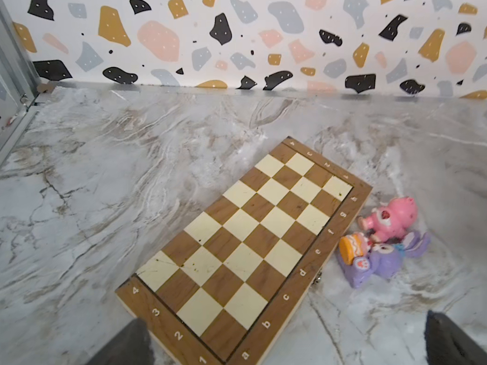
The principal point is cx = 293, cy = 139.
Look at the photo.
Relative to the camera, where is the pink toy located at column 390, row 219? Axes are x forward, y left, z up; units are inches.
13.0, -4.2, -2.6
